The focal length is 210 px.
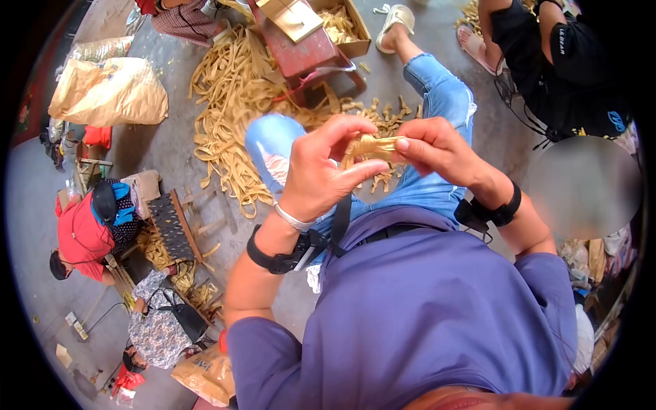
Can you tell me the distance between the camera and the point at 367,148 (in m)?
0.209

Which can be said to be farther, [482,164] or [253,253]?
[253,253]

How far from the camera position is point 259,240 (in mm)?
241

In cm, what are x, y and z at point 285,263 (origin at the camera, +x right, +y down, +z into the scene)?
(-5.0, 7.9, 25.4)

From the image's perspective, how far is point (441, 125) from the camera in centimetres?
18.4

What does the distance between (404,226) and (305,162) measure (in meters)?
0.239

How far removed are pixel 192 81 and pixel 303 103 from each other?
2.325 ft

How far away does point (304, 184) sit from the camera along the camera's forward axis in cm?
19.7

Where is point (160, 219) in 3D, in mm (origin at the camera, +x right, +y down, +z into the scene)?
(-743, 82, 730)

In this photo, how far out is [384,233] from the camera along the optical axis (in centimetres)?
35.6

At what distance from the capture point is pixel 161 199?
694 millimetres

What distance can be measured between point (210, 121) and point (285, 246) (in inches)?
35.09

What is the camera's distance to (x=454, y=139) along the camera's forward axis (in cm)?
18.1

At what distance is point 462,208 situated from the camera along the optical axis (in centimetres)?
26.4

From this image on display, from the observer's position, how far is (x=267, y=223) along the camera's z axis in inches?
9.30

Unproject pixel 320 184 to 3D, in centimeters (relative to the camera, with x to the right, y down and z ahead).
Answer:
(-0.4, -1.6, 20.0)

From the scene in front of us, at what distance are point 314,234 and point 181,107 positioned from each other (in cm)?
113.9

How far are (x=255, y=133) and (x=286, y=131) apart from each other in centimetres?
5.8

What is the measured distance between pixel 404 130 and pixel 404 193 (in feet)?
0.826
